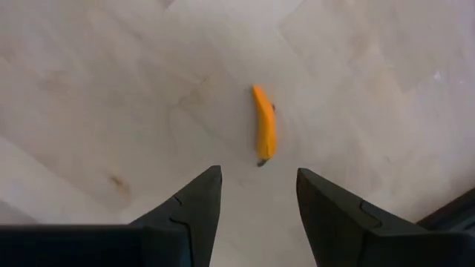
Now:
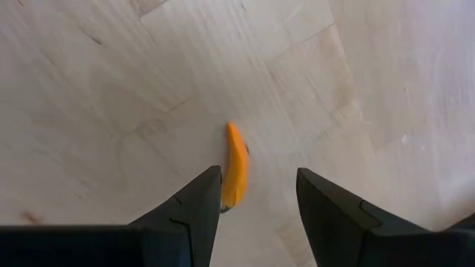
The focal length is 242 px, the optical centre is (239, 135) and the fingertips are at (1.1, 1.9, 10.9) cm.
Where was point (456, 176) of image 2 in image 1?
out of view
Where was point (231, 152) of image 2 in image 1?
[258, 112]
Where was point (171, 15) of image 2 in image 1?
[190, 1]
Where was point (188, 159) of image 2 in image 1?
[224, 121]
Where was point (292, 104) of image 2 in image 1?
[308, 59]
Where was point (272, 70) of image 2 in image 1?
[284, 32]
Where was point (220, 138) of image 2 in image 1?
[247, 100]
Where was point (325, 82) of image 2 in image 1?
[339, 33]
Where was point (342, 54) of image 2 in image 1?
[351, 5]
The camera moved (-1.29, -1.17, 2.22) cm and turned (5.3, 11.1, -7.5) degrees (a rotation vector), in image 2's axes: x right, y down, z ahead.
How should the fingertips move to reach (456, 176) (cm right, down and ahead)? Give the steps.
Same point in image 1: out of view, so can't triangulate
Estimated depth ~ 20.6 cm
Right of the camera ~ 18.8 cm
Down from the camera ~ 3.5 cm
Offset = (right, down, depth) - fingertips = (18.8, 3.5, 20.6) - (1.1, 1.9, 10.9) = (17.7, 1.6, 9.7) cm
Would the fingertips close on that exact spot? no
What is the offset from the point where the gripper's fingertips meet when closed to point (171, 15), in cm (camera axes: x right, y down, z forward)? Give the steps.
Same point in image 1: (190, 1)
Lens distortion: small
Without the rotation = (190, 1) rotated by (-5.3, -11.1, 7.5) degrees = (159, 15)
Parallax in x = 159 - 171 = -12 px
Pixels from centre = 159 - 239 = -80 px
Depth = (focal length * move right - pixels from centre * move ahead) / parallax = (242 * (-1.29) - (-80) * 2.22) / (-12) = (-312.18 - (-177.6)) / (-12) = -134.58 / (-12) = 11.2 cm
Right of the camera = (x - centre x) * depth / focal length = (171 - 239) * 11.2 / 242 = -3.1 cm
Down from the camera = (y - centre y) * depth / focal length = (15 - 135) * 11.2 / 242 = -5.6 cm
Offset = (right, down, depth) - fingertips = (-3.1, -5.6, 11.2) - (1.1, 1.9, 10.9) = (-4.2, -7.5, 0.3) cm
Would the fingertips close on that exact spot? no
